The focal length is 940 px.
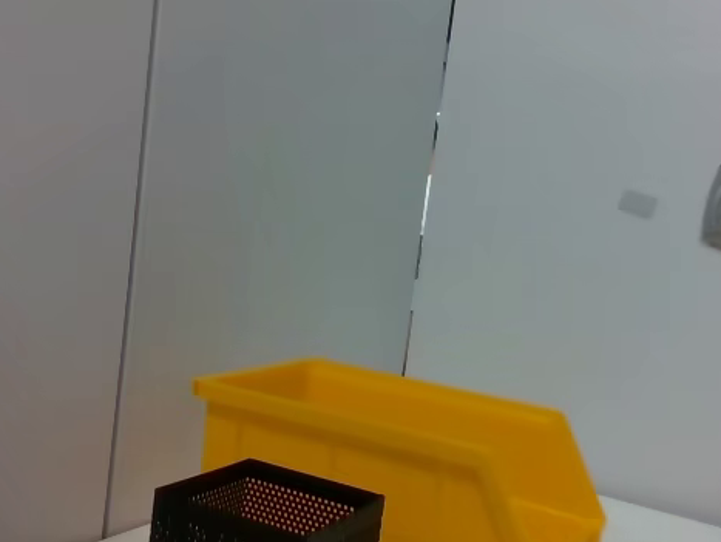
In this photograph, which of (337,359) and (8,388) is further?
(337,359)

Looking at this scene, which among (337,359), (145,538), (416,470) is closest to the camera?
(416,470)

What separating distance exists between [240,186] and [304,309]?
0.479 ft

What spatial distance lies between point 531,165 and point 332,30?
25.5cm

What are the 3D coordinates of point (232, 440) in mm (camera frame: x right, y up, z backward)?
(-75, -100, -545)

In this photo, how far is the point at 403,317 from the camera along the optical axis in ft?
3.120

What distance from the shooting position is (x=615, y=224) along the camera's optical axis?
2.866 feet

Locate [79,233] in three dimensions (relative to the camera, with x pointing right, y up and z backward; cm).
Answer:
(-16.6, 2.2, -54.9)

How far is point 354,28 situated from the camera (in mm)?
782

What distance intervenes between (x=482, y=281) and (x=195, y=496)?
1.866 feet

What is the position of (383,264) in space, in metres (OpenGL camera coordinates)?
(0.022, 0.006, -0.894)

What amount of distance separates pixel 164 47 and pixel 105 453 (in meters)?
0.261

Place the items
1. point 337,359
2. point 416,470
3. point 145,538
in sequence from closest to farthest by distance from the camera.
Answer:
point 416,470 < point 145,538 < point 337,359

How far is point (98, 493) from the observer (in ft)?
1.962

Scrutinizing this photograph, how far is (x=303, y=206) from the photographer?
754 millimetres

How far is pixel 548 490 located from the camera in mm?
593

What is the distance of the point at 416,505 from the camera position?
0.493m

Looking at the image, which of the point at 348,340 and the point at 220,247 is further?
the point at 348,340

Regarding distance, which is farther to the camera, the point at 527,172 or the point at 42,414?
the point at 527,172

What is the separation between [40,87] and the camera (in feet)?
1.669

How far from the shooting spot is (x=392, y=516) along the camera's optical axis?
1.643 ft

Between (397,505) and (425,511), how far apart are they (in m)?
0.016

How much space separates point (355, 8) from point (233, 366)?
0.310 metres
